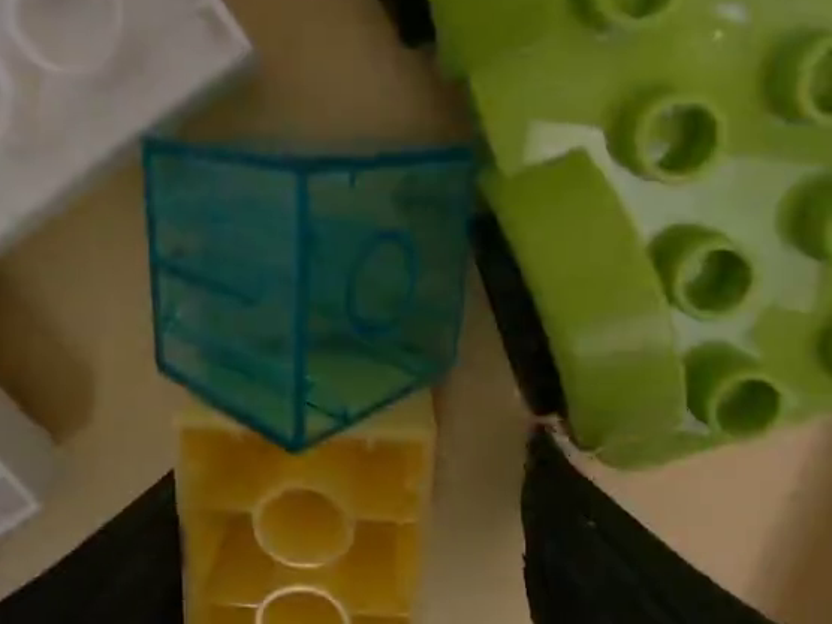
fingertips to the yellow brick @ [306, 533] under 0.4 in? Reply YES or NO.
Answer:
NO
